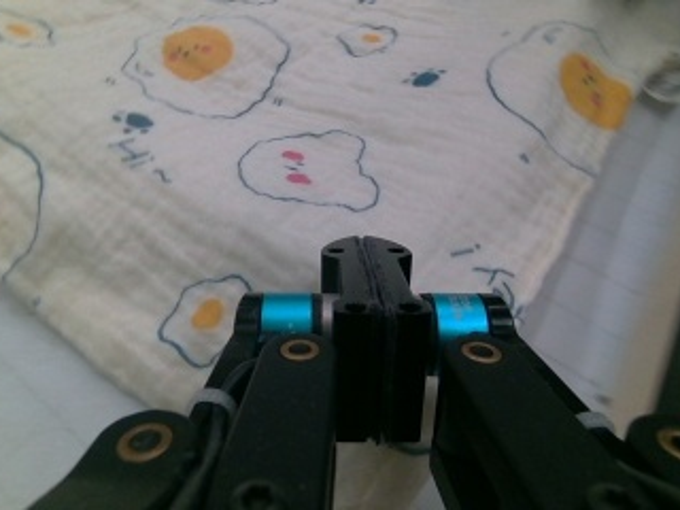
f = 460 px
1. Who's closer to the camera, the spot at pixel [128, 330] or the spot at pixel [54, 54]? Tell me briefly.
The spot at pixel [128, 330], by the look of it.
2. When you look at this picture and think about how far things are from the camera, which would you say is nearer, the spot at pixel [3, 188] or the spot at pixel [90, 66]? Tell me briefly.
Going with the spot at pixel [3, 188].
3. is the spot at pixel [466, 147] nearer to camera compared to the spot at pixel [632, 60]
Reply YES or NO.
YES
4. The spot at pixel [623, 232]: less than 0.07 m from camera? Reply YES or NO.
NO
